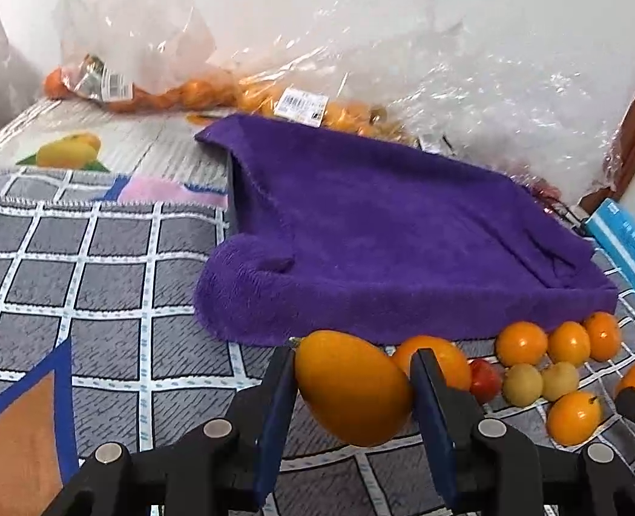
1. 40 mm — is point (235, 495) closer than that to the camera? Answer in JSON.
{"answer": false}
2. What's the length of the vector from point (436, 147) to point (110, 255)? [millimetres] Answer in JSON.
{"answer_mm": 367}
3. Report the depth value at point (110, 255). [millimetres] Answer in JSON.
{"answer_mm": 186}
4. In this picture, how far from the camera is point (371, 264)? [millimetres] Answer in JSON.
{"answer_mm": 240}
5. Find which of point (436, 147) and point (491, 258) lies farther from the camera. Answer in JSON.
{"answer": "point (436, 147)"}
6. What depth does the camera see point (339, 2) at? [millimetres] Answer in JSON.
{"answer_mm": 359}
